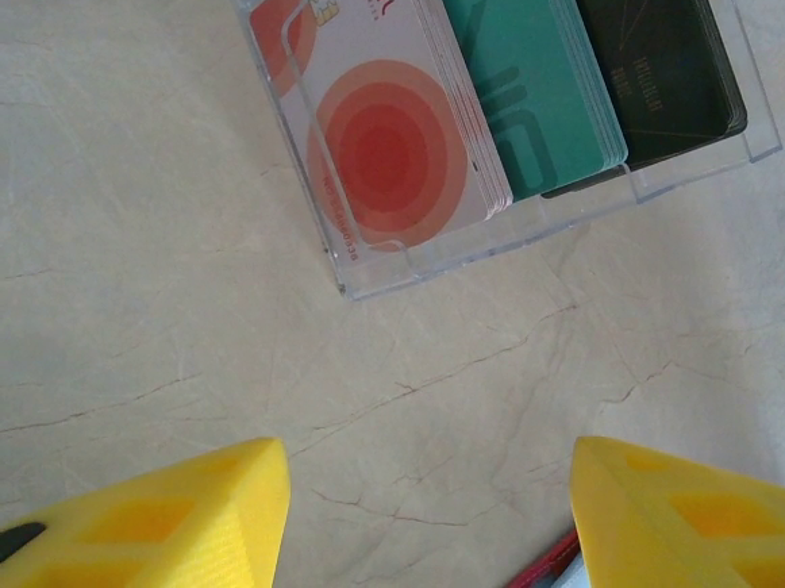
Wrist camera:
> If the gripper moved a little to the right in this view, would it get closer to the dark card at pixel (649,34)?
yes
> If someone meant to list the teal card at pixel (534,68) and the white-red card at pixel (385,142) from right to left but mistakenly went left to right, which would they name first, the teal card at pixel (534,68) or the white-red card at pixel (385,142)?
the white-red card
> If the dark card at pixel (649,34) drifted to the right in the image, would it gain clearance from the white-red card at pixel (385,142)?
yes
